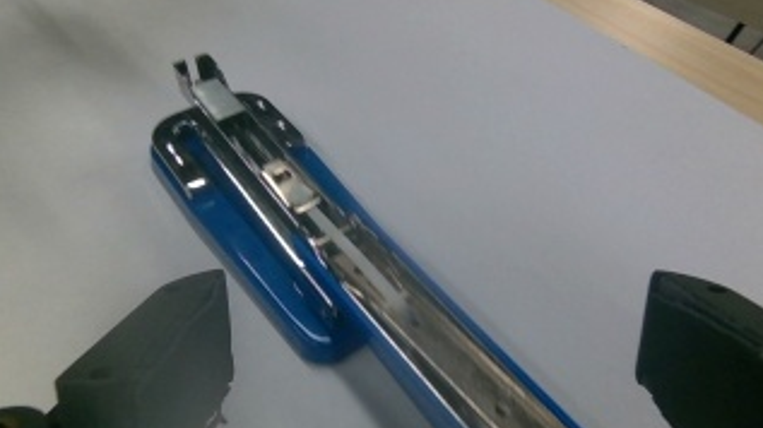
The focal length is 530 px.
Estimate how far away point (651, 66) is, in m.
0.290
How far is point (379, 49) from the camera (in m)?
0.291
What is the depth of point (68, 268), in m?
0.193
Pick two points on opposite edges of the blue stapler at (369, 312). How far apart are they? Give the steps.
Real size ≈ 4.5 cm
Endpoints: (318, 362), (417, 267)
Size in pixels = √((417 − 318)² + (362 − 267)²) = 137 px
